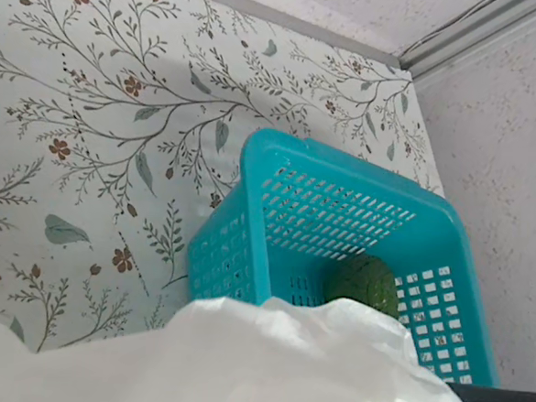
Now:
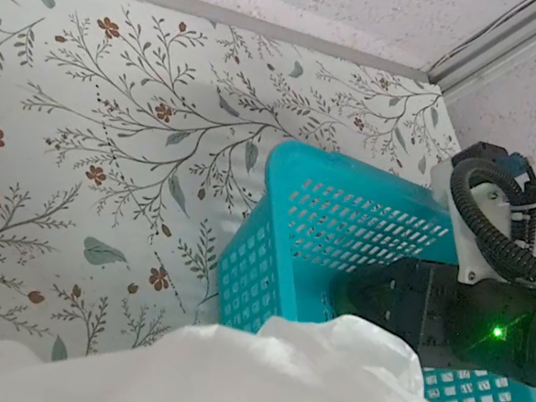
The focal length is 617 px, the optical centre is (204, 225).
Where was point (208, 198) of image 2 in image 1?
[176, 177]
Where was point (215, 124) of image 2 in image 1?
[186, 100]
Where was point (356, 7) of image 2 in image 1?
out of view
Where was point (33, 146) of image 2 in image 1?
out of view
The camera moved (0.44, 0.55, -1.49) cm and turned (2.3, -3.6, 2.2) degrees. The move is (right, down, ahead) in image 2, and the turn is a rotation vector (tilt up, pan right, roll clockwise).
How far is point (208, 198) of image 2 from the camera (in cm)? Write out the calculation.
In image 1: (176, 177)
Lens distortion: small
With the camera's turn undone = (176, 177) rotated by (-2.3, 3.6, -2.2) degrees = (213, 202)
Disparity in x = 213 - 208 = 5 px, too small to triangulate
Depth: about 47.8 cm
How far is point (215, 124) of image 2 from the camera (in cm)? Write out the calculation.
In image 1: (186, 100)
Lens distortion: small, but non-square pixels can throw off triangulation
Depth: about 51.2 cm
